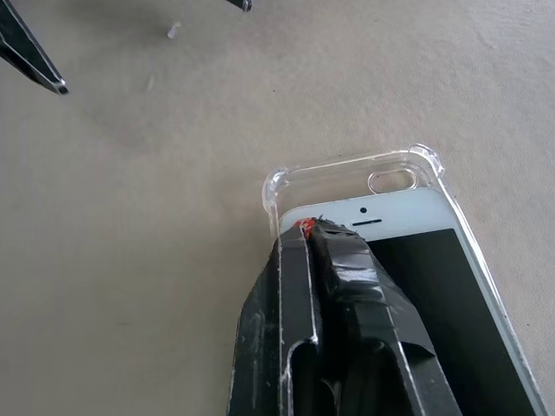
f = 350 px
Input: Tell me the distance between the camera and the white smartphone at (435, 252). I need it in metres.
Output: around 0.102 m
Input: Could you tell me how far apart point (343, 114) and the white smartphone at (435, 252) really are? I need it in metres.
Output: around 0.063 m
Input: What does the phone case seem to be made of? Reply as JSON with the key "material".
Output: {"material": "clear plastic"}
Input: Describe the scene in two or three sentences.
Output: A white smartphone with a dark screen lies with a clear case on a plain beige-grey surface. A black gripper reaches in from the bottom of the view, covering part of the phone. Other dark pointed tips show at the top left and along the top edge.
